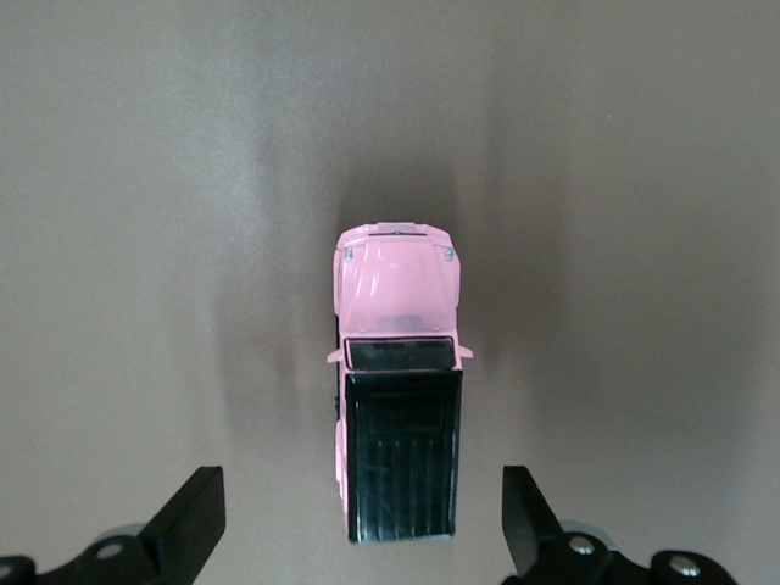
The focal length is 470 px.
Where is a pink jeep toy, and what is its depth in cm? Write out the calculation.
Location: (399, 354)
Endpoints: (391, 224), (411, 537)
Size in pixels = √((411 − 391)² + (537 − 224)²) = 314 px
True size ≈ 10.5 cm
Depth = focal length × true size / size in pixels = 470 × 10.5 / 314 = 15.7 cm
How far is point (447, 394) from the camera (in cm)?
14.7
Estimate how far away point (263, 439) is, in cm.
20.8
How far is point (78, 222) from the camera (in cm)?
18.0
